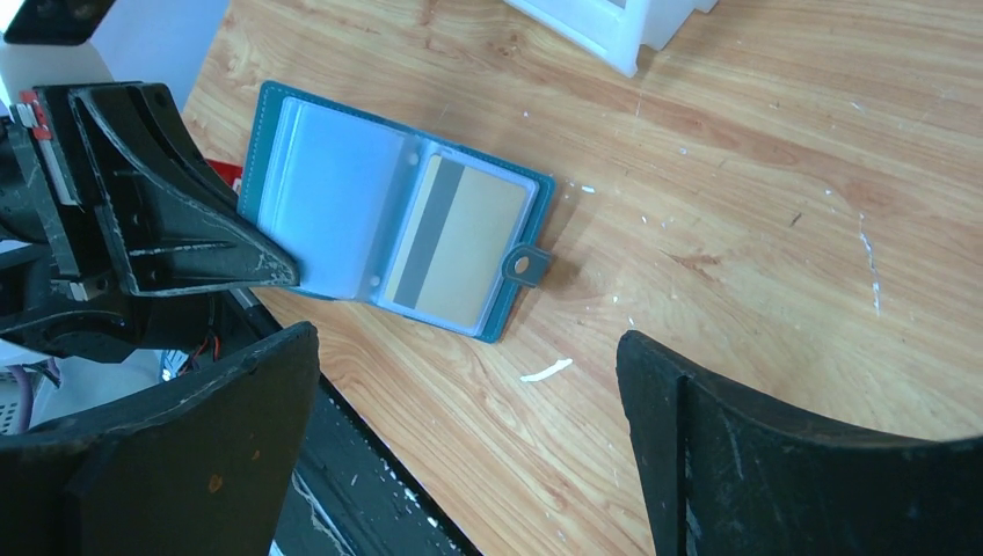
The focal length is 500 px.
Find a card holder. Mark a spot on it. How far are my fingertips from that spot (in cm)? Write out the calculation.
Where the fingertips would meet: pixel (466, 335), depth ≈ 14.9 cm
Card holder: pixel (403, 214), depth ≈ 26.2 cm
Forward = object depth - fingertip depth = 26.2 - 14.9 = 11.3 cm
Right of the fingertips ≈ -3.7 cm
Down from the fingertips ≈ -5.0 cm
Distance = √(forward² + right² + down²) = √(11.3² + (-3.7)² + (-5.0)²) = 12.9 cm
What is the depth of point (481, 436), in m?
0.298
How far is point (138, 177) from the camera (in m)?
0.237
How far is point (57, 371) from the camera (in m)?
0.649
